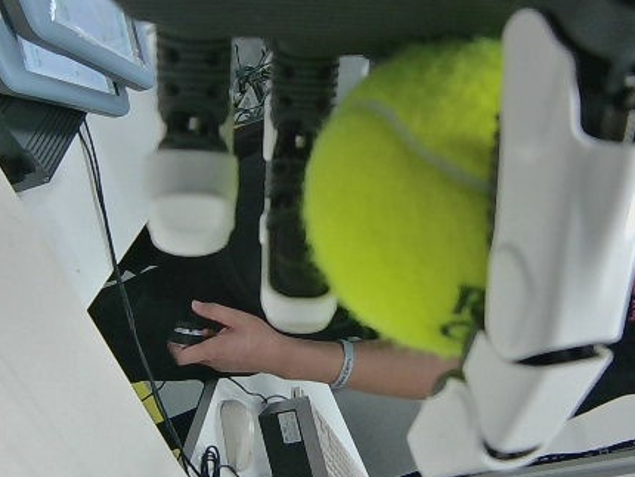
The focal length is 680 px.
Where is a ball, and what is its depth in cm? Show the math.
Pixel: (399, 185)
Opposite edges: (389, 336), (408, 47)
Size in the image = sqrt((408 - 389)^2 + (336 - 47)^2) = 290 px
Real size ≈ 4.9 cm
Distance from the camera = focal length * real size / size in the image = 680 * 4.9 / 290 = 11.5 cm
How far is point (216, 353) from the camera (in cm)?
89.9
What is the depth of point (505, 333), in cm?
8.9
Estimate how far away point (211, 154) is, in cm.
14.0
